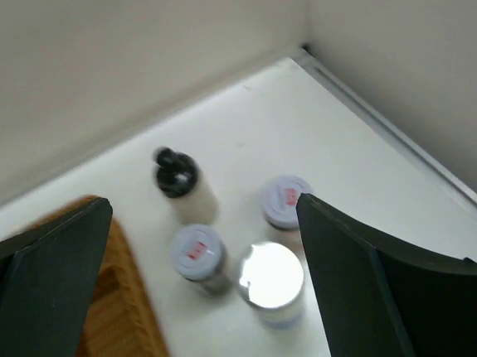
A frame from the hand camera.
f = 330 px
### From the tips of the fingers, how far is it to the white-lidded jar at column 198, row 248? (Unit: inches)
8.9 inches.

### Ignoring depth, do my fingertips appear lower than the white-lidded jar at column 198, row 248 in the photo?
No.

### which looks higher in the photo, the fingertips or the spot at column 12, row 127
The spot at column 12, row 127.

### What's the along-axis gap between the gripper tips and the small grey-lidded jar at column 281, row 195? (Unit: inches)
5.0 inches.

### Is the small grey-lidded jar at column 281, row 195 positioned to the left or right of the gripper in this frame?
Right.

